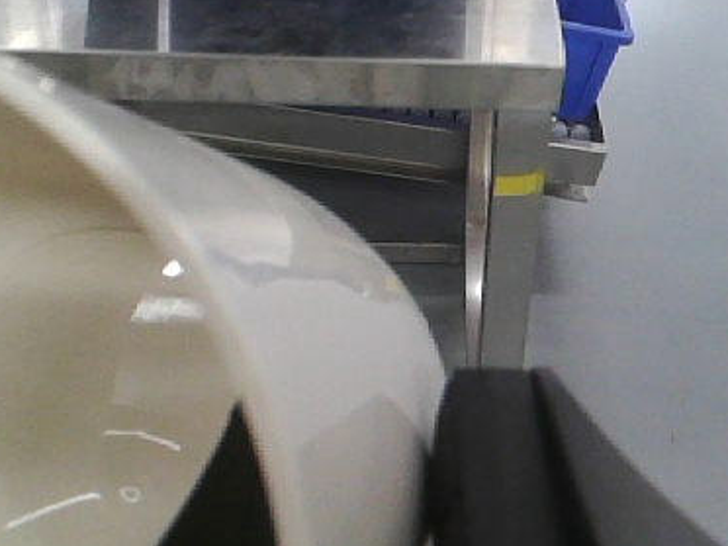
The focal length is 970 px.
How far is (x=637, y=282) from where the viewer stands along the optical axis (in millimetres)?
1439

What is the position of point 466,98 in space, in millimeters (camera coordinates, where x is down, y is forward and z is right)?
(-116, 630, 69)

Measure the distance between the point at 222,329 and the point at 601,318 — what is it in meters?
1.361

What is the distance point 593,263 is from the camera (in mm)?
1469

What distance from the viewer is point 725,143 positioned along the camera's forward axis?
1640 millimetres

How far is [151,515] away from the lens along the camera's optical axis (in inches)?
6.65

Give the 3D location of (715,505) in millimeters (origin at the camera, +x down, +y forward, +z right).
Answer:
(283, 1202, 429)

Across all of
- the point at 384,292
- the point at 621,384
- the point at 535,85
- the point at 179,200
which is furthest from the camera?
the point at 621,384

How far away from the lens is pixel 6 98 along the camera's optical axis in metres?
0.120

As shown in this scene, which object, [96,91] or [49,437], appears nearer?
[49,437]

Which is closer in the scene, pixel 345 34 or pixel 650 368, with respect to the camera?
pixel 345 34

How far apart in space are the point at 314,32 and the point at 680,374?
2.905 feet

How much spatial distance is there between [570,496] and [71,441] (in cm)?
10.7

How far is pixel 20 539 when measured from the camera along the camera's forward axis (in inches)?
6.70

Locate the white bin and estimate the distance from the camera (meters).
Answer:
(4,386), 0.172 meters

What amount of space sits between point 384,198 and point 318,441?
148.5cm

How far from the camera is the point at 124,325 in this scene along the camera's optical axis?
0.562ft

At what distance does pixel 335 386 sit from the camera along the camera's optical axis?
0.098 metres
